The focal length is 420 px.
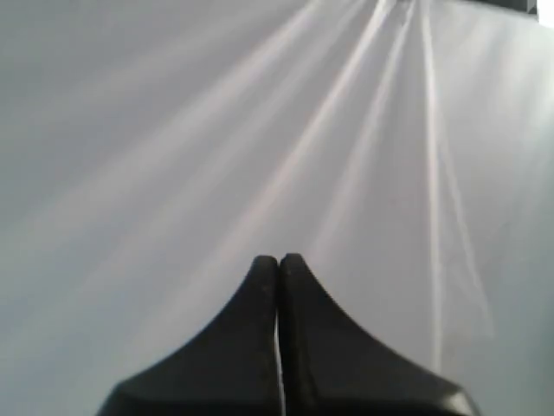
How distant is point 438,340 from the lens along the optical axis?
0.635 m

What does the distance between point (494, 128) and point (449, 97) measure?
0.324ft

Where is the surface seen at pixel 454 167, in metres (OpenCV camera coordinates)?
(0.294, -0.035, 0.703)

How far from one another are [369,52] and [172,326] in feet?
1.695

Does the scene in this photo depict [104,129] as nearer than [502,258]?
Yes

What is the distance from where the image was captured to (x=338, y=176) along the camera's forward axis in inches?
25.42

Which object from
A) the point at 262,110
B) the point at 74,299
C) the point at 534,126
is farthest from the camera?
the point at 534,126

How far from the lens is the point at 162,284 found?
1.774ft

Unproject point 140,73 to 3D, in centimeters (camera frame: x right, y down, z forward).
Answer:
(-18.5, -15.8, 58.7)

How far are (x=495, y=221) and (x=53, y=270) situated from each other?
0.655 meters

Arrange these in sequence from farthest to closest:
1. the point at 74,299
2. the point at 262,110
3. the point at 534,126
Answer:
the point at 534,126 → the point at 262,110 → the point at 74,299

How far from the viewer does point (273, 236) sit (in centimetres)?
59.7

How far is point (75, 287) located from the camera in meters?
0.511

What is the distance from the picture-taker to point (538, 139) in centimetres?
77.1

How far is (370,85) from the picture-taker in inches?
27.29

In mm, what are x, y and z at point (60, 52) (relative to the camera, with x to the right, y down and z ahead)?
(-280, -178, 561)

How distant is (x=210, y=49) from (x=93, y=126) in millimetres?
200

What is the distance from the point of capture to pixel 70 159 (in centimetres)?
53.8

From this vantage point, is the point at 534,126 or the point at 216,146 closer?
the point at 216,146

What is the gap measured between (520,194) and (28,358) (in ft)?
2.491

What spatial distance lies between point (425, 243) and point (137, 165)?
0.440 m

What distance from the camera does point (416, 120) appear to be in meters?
0.702
